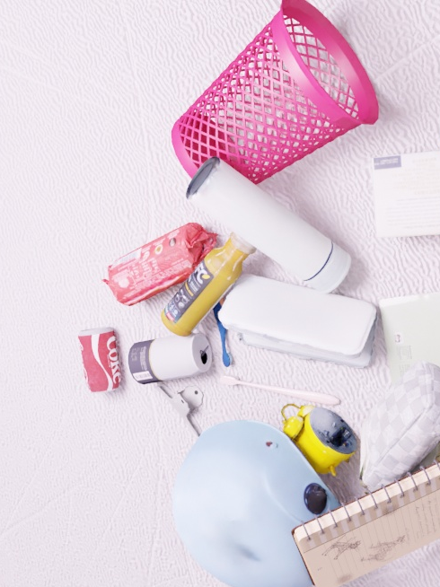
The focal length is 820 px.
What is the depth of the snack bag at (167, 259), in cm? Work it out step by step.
Opposite edges: (111, 289), (217, 235)
True size ≈ 17.1 cm
Size in the image = √((217 - 111)² + (289 - 235)²) = 119 px
Depth = focal length × true size / size in the image = 820 × 17.1 / 119 = 117.8 cm
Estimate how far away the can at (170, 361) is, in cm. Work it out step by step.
Opposite edges: (128, 364), (212, 352)
True size ≈ 12.4 cm
Size in the image = √((212 - 128)² + (364 - 352)²) = 85 px
Depth = focal length × true size / size in the image = 820 × 12.4 / 85 = 119.6 cm
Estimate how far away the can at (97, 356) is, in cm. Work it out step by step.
Opposite edges: (95, 328), (106, 391)
True size ≈ 9.8 cm
Size in the image = √((106 - 95)² + (391 - 328)²) = 64 px
Depth = focal length × true size / size in the image = 820 × 9.8 / 64 = 125.6 cm
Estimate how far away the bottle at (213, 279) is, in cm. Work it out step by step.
Opposite edges: (243, 240), (168, 330)
True size ≈ 16.1 cm
Size in the image = √((243 - 168)² + (330 - 240)²) = 117 px
Depth = focal length × true size / size in the image = 820 × 16.1 / 117 = 112.8 cm
